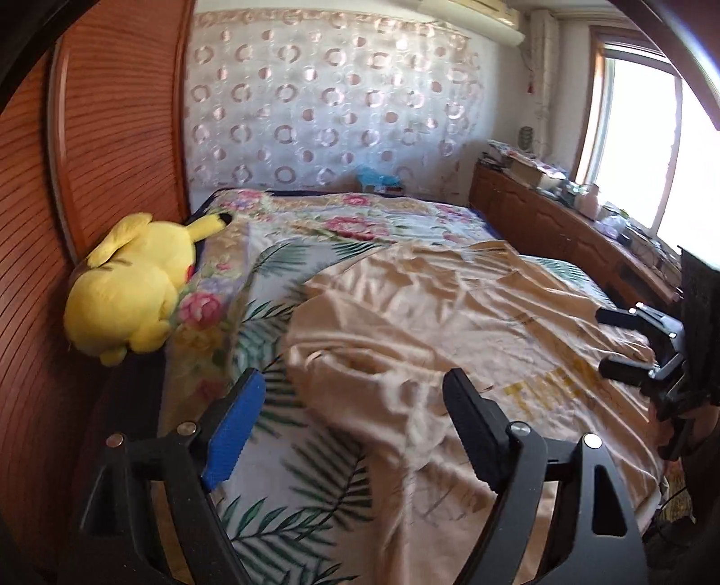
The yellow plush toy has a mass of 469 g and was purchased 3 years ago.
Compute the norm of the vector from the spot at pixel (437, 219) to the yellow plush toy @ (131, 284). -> A string stretched from the spot at pixel (437, 219) to the yellow plush toy @ (131, 284) would measure 1.326 meters.
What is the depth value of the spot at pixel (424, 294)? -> The camera's distance to the spot at pixel (424, 294) comes out to 0.326 meters.
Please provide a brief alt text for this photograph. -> Black grippers are held over a bed with rumpled covers in a sunlit bedroom.
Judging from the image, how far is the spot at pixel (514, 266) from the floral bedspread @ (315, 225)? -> The real-world distance between the spot at pixel (514, 266) and the floral bedspread @ (315, 225) is approximately 0.845 meters.
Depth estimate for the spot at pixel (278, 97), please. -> By my estimate, the spot at pixel (278, 97) is 1.493 meters from the camera.
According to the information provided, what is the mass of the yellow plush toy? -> The yellow plush toy has a mass of 469 g.
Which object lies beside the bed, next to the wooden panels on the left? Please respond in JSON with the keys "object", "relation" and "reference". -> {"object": "yellow plush toy", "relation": "next to", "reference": "wooden panels"}
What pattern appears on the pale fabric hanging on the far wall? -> Rows of rings and dots
